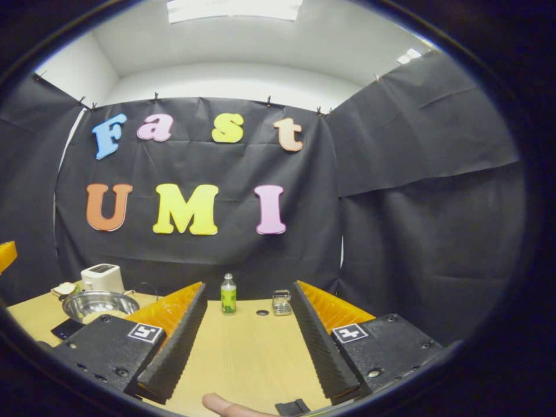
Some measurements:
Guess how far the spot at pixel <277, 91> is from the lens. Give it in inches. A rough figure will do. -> 54 inches.
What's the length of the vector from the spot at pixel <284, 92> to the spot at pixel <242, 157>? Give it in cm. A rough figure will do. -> That's roughly 98 centimeters.
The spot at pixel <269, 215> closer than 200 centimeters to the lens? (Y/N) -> Y
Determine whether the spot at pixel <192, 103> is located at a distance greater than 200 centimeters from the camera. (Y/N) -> N
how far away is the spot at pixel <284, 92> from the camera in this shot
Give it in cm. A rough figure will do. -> 139 centimeters from the camera.
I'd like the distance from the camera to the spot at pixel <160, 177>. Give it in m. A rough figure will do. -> Roughly 0.86 meters from the viewpoint.
